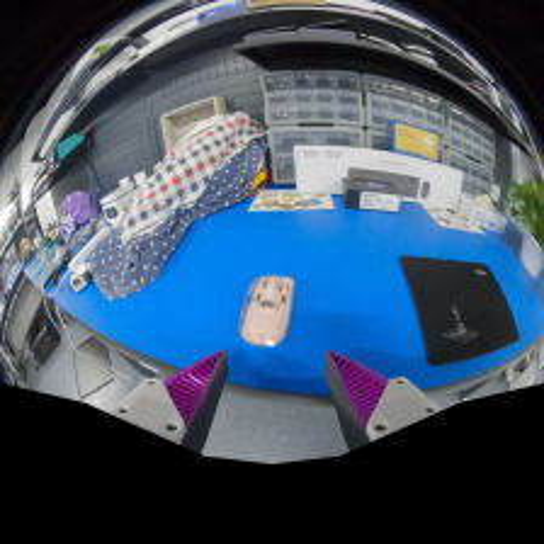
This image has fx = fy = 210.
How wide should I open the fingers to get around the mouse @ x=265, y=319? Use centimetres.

Approximately 5.7 cm.

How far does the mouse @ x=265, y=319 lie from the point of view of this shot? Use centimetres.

About 24.2 cm.

